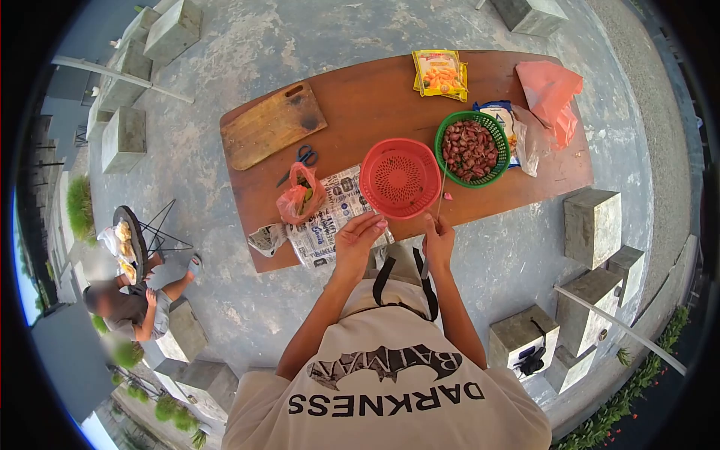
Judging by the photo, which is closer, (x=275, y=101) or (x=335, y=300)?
(x=335, y=300)

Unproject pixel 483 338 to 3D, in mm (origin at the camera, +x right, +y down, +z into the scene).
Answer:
(1066, 1062, 1712)

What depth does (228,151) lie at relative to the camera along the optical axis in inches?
26.66

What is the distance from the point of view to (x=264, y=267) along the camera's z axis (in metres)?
0.755

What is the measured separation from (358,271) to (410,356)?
0.190 m

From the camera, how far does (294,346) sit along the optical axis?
15.39 inches

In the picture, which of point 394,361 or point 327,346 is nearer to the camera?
point 394,361

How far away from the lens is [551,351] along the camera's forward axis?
1.253 m

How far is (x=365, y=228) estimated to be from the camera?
455 millimetres

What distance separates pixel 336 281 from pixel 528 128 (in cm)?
76.0

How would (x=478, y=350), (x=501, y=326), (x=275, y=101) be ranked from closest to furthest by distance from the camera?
(x=478, y=350) < (x=275, y=101) < (x=501, y=326)

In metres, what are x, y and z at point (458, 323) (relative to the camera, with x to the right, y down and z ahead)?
(0.185, 0.206, 0.407)

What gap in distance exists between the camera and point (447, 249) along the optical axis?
0.464 metres

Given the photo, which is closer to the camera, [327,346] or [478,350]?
[327,346]

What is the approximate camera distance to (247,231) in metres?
0.744

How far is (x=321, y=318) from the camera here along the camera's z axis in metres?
0.415

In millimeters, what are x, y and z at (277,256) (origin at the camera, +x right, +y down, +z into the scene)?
(-309, 120, 743)

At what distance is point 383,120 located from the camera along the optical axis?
0.681 m

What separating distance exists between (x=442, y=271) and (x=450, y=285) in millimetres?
34

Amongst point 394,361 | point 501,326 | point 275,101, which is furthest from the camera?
point 501,326

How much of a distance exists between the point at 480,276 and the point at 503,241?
0.306m

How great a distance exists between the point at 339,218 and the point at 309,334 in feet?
1.198

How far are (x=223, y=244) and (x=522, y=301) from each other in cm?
251.1
